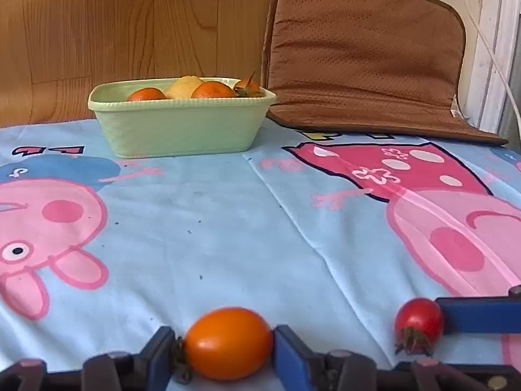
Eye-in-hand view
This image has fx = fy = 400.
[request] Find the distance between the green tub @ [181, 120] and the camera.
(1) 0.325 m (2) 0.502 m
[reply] (1)
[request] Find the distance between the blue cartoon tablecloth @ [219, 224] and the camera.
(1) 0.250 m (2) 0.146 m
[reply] (1)
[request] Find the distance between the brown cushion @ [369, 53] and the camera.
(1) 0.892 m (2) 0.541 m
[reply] (2)
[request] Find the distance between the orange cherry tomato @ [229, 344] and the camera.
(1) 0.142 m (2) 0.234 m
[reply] (1)
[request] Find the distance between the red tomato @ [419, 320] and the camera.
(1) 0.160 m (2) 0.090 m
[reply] (1)
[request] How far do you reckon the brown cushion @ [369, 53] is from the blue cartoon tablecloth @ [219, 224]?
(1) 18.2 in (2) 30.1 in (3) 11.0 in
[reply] (1)
